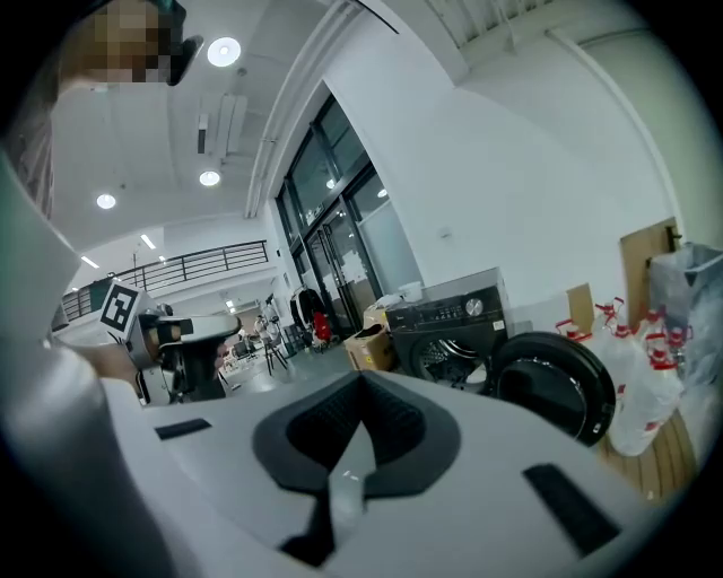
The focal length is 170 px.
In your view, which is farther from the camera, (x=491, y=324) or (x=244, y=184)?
(x=244, y=184)

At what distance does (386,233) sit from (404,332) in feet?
5.548

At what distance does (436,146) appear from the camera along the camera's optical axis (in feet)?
3.808

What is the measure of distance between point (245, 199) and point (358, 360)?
230.12 inches

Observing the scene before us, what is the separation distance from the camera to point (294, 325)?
426.4 cm

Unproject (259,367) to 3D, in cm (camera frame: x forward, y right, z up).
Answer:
(367.3, -254.3, -201.9)

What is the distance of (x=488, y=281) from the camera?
0.615 meters

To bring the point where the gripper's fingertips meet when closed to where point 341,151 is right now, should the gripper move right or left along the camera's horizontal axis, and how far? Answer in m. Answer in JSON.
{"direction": "left", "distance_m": 0.320}

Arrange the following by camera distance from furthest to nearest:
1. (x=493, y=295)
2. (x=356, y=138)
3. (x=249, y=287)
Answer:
(x=249, y=287) → (x=356, y=138) → (x=493, y=295)

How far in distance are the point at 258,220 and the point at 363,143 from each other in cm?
497.8

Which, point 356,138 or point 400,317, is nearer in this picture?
point 400,317

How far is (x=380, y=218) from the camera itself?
2.250 m

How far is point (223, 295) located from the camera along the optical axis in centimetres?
468.9

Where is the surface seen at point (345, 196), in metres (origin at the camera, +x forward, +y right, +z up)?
(2.557, -0.250, 1.464)

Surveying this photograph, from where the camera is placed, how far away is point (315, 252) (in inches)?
144.17

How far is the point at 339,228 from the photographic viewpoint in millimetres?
2913

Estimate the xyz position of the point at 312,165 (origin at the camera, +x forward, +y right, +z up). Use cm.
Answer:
(309.1, -102.3, 259.4)

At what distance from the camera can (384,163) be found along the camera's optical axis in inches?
61.91

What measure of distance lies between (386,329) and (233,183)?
18.255 ft

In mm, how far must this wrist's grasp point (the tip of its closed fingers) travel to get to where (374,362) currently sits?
1722

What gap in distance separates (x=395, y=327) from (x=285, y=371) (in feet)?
9.659

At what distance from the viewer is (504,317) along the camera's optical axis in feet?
1.711

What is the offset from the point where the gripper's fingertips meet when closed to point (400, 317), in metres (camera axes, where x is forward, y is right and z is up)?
(0.763, 0.216, -0.108)

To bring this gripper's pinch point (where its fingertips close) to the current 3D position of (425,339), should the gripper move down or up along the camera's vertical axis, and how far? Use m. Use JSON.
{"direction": "down", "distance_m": 0.204}

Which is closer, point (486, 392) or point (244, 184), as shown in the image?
point (486, 392)

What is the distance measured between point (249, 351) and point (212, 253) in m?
3.149

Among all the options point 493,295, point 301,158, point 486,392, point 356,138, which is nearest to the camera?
point 493,295
